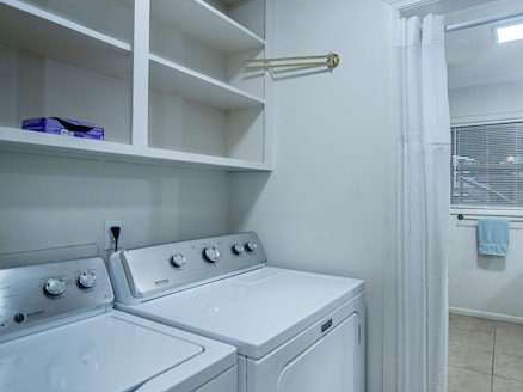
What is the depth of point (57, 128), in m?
1.029
